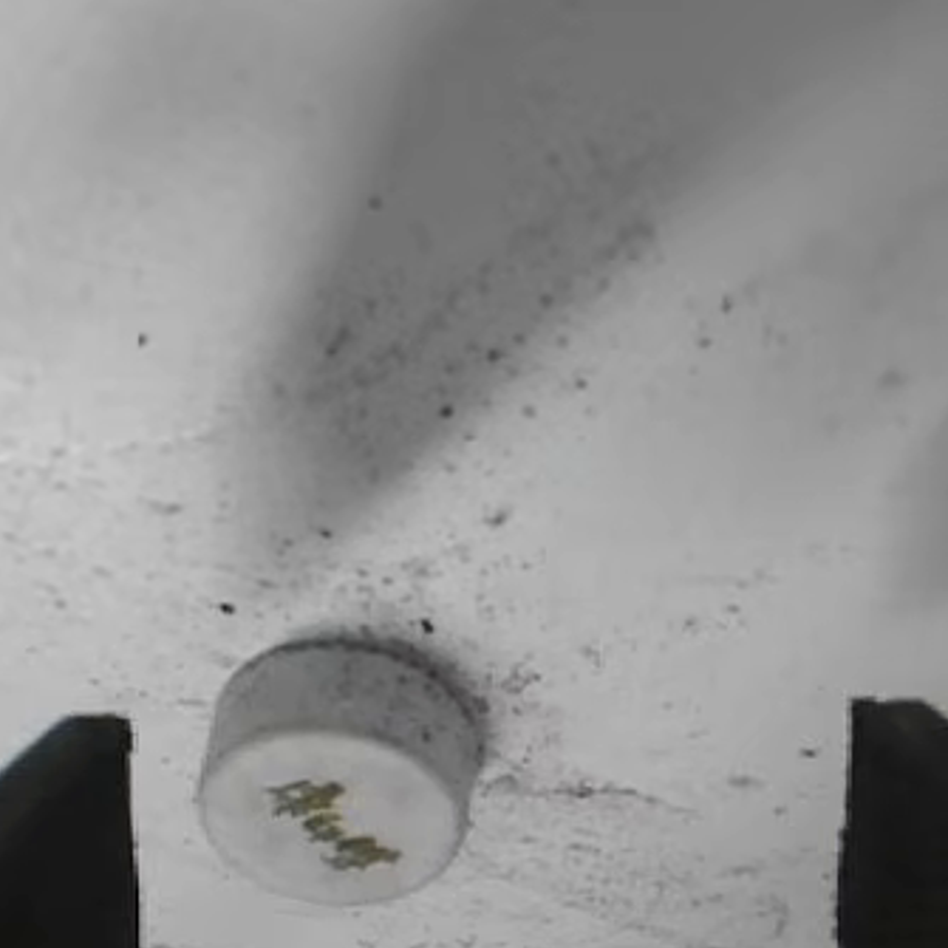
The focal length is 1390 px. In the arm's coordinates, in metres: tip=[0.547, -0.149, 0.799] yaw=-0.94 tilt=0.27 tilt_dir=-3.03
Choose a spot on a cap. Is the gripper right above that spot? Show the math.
Cap: at (338, 768)
Going straight down, the gripper lands at: (524, 623)
Gap right in the picture ≈ -0.017 m
Gap up in the picture ≈ -0.010 m
Picture right, in the arm's axes = (cos(yaw), sin(yaw)) = (cos(-0.94), sin(-0.94)) = (0.590, -0.808)
Picture up, in the arm's axes = (-sin(yaw), cos(yaw)) = (0.808, 0.590)
Move = gap right × picture right + gap up × picture up = -0.017 × (0.590, -0.808) + (-0.010) × (0.808, 0.590) = (-0.018, 0.008) m
Target = tip + move = (0.547, -0.149) + (-0.018, 0.008) = (0.529, -0.141) m
Length of the move = √((-0.018)² + 0.008²) = 0.01970 m
Lined up (within 0.02 m)? 0.01970 < 0.02, so yes
